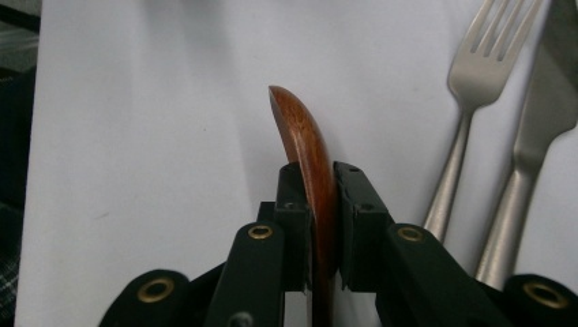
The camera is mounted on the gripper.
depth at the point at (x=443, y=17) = 0.147 m.
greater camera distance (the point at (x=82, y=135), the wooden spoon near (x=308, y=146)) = The point at (x=82, y=135).
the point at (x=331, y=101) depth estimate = 0.130 m.
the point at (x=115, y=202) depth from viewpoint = 0.116 m.
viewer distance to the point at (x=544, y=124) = 0.119 m.
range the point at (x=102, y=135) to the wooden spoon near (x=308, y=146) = 0.097 m.
